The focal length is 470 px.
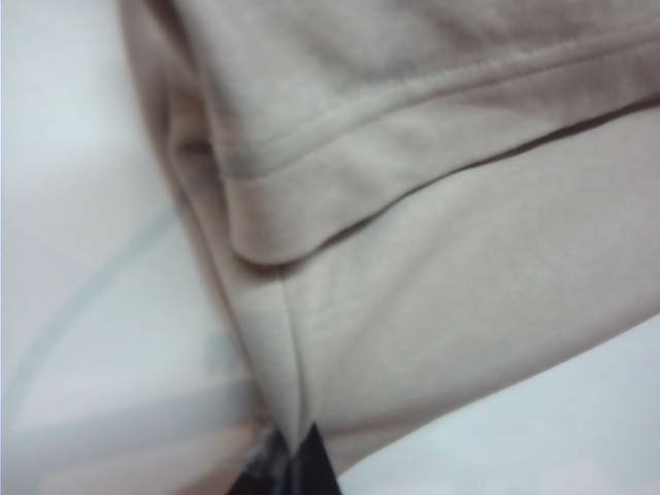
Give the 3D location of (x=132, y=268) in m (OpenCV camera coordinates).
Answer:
(-0.046, 0.004, 0.105)

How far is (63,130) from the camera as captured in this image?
3.89 inches

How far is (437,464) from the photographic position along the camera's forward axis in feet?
0.441

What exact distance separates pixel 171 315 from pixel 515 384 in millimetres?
102

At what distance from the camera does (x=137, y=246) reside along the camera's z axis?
0.105 m

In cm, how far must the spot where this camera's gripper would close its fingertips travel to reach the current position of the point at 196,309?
3.7

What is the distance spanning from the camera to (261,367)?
11.6 cm

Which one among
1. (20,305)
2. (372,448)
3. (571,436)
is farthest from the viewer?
(571,436)

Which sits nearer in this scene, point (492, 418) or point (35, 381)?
point (35, 381)

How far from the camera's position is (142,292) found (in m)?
0.106

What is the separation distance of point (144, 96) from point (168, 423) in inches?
2.96

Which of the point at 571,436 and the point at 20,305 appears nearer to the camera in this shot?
the point at 20,305

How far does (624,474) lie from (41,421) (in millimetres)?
172

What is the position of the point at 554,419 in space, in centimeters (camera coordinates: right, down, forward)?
(6.7, 5.3, 14.7)

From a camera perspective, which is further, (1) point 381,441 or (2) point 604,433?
(2) point 604,433

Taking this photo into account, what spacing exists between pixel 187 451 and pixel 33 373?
38mm

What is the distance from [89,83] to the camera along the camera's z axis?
0.100 meters

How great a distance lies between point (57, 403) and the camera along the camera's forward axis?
0.102 meters

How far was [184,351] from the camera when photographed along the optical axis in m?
0.110

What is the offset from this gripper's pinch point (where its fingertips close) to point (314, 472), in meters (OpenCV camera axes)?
(0.005, 0.000, -0.016)

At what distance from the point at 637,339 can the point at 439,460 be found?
81 mm

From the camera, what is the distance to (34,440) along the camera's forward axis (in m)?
0.101

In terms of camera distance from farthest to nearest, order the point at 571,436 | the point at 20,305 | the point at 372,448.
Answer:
1. the point at 571,436
2. the point at 372,448
3. the point at 20,305

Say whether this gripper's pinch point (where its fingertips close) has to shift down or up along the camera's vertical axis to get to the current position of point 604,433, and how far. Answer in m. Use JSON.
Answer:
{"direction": "down", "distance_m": 0.022}

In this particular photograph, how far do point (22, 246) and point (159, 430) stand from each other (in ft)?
0.165

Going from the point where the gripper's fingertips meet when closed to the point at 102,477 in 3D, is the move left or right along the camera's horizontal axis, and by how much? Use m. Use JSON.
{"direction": "left", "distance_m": 0.044}

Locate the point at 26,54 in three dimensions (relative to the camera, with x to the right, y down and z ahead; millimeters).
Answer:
(-64, -40, 95)
